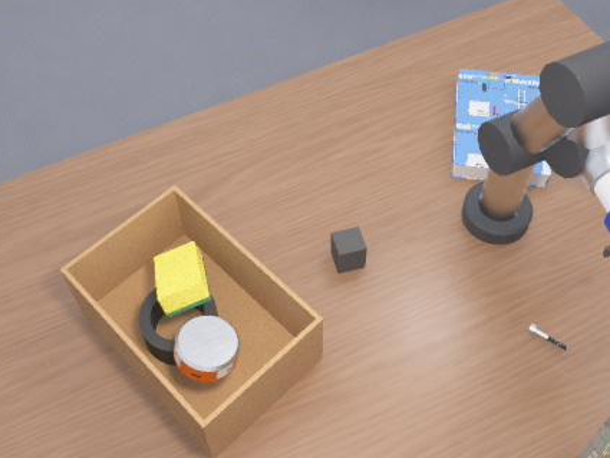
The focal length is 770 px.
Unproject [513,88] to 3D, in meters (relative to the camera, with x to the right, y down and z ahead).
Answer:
(0.354, -0.241, 1.320)

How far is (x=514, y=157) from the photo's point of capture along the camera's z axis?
39.84 inches

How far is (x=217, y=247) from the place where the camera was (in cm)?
111.3

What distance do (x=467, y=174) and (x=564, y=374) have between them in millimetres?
345

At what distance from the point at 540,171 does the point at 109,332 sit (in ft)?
2.29

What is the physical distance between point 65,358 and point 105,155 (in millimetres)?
367

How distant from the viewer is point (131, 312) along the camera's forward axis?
112.3 centimetres

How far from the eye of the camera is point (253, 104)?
1351 millimetres

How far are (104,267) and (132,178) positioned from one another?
220 mm

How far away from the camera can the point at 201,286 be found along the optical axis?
3.332 ft

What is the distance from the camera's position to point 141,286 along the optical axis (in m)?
1.15

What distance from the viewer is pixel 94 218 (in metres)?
1.22

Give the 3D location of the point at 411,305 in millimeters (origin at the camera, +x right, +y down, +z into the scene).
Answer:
(152, 109, 1132)

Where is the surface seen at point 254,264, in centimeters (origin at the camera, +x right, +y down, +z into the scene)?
(-6.9, 4.8, 103.6)

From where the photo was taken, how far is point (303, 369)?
1.05 m

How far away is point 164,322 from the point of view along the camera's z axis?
1.11m
